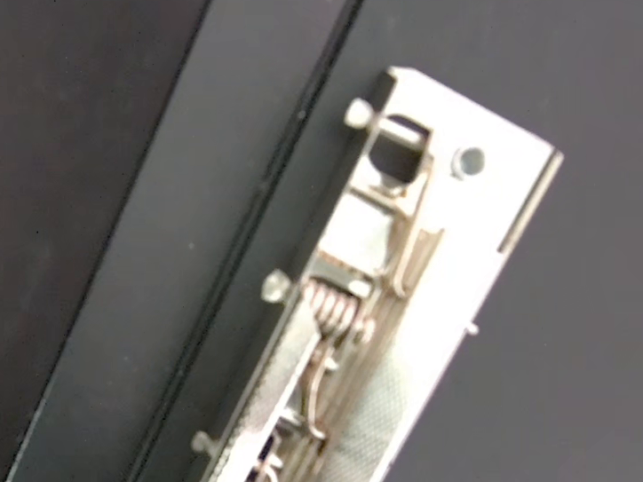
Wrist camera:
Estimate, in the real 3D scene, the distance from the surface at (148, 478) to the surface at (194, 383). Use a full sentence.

The direct distance between the surface at (148, 478) and the surface at (194, 383) works out to 1.6 centimeters.

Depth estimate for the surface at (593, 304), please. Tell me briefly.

The depth of the surface at (593, 304) is 10.3 centimeters.

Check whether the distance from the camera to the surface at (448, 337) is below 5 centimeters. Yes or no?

no

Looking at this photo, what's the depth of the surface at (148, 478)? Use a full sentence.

Along the camera's viewing axis, the surface at (148, 478) is 8.5 centimeters out.

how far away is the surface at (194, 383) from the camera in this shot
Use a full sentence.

In camera coordinates, the surface at (194, 383) has a depth of 8.7 centimeters.

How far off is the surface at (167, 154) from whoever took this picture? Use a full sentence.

The distance from the camera to the surface at (167, 154) comes out to 8.3 centimeters.

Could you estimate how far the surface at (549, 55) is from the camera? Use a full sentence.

The z-distance from the camera to the surface at (549, 55) is 9.8 centimeters.

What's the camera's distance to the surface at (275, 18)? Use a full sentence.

The camera sees the surface at (275, 18) at a depth of 8.7 centimeters.

